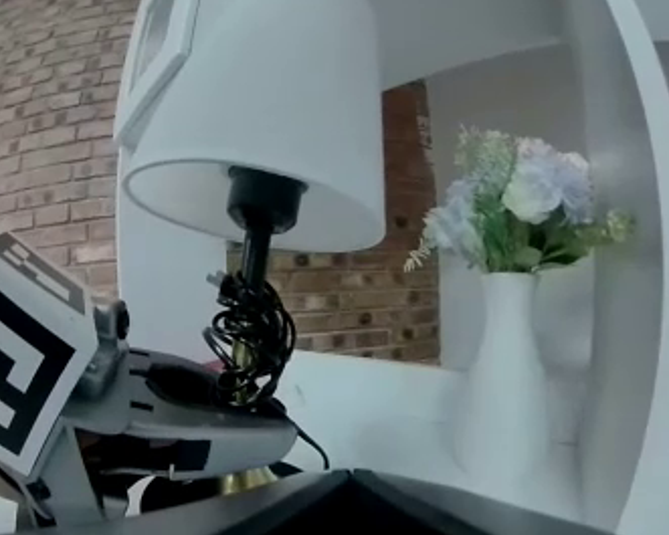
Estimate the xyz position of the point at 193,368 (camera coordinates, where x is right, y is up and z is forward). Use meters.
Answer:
(-0.094, -0.063, 0.185)

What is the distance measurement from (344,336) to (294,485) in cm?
78.7

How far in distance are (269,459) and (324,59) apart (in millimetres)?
212

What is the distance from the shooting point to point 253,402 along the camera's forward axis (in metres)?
0.163

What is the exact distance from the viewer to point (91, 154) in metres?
0.730

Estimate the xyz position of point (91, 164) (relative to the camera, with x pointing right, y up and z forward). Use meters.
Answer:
(-0.658, 0.305, 0.729)

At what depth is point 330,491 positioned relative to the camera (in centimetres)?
8.2

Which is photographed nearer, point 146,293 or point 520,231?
point 520,231

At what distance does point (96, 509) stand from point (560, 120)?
0.880 meters

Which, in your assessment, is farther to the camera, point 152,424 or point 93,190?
point 93,190

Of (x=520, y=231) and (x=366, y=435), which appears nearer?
(x=520, y=231)

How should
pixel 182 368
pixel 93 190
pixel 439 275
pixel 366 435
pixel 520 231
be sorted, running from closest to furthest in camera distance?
1. pixel 182 368
2. pixel 520 231
3. pixel 366 435
4. pixel 93 190
5. pixel 439 275

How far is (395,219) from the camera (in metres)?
0.921

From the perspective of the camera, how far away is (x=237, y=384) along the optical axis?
16.5 cm

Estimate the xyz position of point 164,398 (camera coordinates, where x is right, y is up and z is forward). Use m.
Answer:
(-0.087, -0.063, 0.135)

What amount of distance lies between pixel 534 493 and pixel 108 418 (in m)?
0.317

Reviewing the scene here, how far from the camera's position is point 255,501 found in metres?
0.070

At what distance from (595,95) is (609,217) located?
0.412 ft

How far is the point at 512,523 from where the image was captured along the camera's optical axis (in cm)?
5.0

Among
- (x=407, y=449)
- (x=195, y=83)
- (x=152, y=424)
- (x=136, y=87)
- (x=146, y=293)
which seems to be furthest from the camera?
(x=146, y=293)

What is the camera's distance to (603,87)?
15.7 cm

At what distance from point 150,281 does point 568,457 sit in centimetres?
70.7

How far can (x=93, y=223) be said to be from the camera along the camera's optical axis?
721 millimetres
